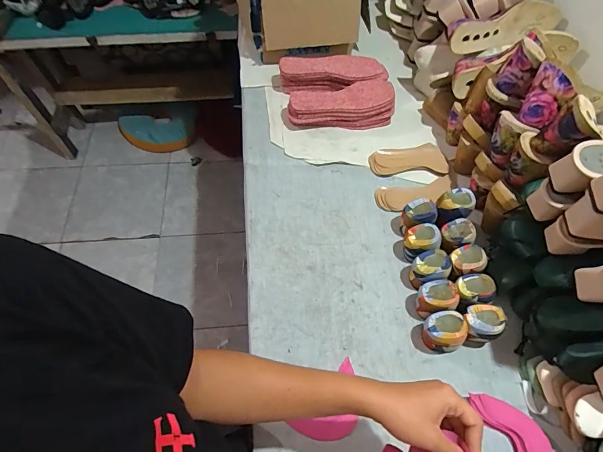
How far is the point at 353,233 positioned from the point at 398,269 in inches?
4.25

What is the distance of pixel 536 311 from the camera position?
0.561 metres

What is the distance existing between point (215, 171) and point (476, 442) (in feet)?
4.861

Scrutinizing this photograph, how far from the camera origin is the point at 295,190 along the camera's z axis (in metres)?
0.738

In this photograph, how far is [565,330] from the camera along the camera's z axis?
0.498 meters

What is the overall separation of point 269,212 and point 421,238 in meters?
0.288

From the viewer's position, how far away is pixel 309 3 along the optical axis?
2.702ft

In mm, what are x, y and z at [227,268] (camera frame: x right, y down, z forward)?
(-293, 168, 1420)

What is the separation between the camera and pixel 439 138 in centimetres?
82.6

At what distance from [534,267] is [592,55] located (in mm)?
454

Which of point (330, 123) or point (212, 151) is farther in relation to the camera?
point (212, 151)

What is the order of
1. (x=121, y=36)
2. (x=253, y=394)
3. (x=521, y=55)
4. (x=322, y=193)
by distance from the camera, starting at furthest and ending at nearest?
(x=121, y=36)
(x=322, y=193)
(x=521, y=55)
(x=253, y=394)

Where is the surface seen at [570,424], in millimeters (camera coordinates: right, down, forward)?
(393, 290, 523)

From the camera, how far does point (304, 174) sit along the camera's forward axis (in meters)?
0.761

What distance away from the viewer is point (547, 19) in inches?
29.19

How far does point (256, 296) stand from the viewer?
614 millimetres

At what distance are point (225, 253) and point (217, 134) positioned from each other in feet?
1.896

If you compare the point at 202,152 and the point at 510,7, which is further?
the point at 202,152

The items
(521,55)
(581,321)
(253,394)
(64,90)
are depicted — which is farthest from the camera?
(64,90)

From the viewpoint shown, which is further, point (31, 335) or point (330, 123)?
point (330, 123)

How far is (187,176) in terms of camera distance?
159.0cm

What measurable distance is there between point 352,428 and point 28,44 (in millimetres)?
1355

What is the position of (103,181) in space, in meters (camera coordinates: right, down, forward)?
(-0.891, -0.199, 1.610)
